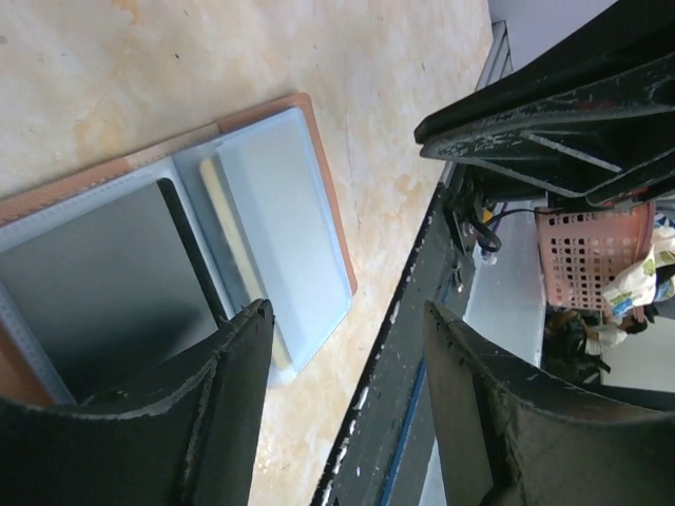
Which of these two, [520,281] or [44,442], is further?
[520,281]

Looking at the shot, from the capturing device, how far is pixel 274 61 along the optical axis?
19.6cm

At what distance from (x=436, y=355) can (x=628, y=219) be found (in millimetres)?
773

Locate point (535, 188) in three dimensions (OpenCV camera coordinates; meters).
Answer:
(0.182, -0.060, 0.414)

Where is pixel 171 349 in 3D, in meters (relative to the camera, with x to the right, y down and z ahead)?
(-0.050, 0.029, 0.137)

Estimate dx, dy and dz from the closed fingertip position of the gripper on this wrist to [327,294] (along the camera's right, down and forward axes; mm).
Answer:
(-8, 0, 57)

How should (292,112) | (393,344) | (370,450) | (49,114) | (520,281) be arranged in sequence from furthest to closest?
(520,281) > (393,344) > (370,450) > (292,112) > (49,114)

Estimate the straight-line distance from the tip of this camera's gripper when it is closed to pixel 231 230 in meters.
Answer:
0.05

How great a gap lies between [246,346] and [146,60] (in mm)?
96

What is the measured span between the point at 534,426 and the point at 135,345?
10.6 centimetres

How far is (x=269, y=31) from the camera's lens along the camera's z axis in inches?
7.60

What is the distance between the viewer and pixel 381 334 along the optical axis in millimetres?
285

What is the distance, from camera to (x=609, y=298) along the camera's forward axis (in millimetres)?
781

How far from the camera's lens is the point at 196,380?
0.08m

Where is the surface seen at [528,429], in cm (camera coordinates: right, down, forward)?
(2.7, 2.5, 6.3)

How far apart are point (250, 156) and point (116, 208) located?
54 millimetres

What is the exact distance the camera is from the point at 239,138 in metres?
0.16

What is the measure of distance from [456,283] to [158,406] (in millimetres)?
351

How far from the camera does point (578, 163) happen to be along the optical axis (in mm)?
192

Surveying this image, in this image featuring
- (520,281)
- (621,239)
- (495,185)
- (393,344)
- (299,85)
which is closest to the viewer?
(299,85)

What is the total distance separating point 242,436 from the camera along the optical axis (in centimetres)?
10.4

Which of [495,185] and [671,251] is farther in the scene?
[671,251]

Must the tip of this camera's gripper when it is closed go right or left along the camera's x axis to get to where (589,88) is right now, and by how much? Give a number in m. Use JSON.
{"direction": "right", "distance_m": 0.079}

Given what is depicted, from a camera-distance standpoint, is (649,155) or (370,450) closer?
(649,155)

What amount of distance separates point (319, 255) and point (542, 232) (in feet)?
2.41

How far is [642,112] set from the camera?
14.2 centimetres

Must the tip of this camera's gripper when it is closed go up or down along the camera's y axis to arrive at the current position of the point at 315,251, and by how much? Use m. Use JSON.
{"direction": "up", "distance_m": 0.020}
